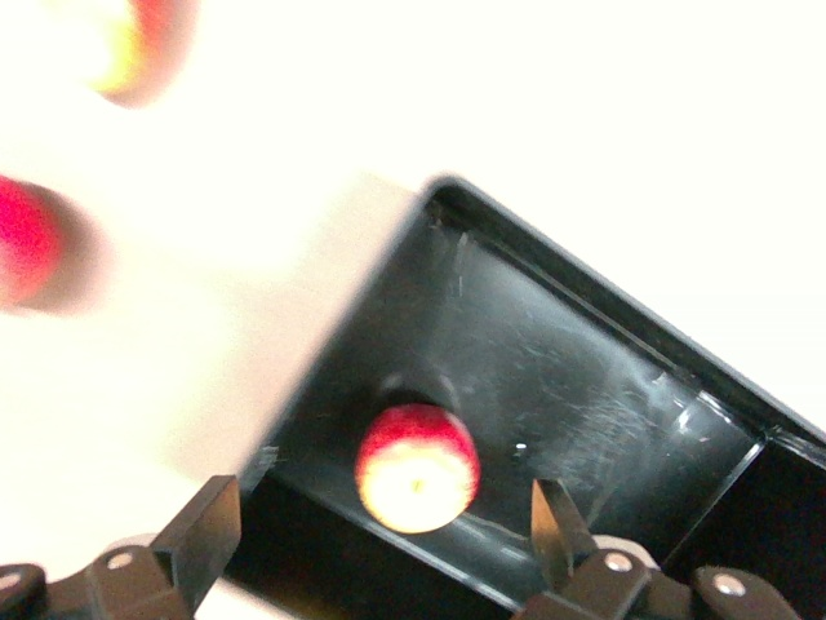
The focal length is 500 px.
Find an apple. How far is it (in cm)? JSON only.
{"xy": [416, 468], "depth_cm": 28.6}
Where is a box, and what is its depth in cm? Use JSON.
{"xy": [594, 388], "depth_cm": 34.6}
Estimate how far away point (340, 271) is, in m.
0.329
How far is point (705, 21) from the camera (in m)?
0.301
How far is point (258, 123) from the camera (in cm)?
30.9
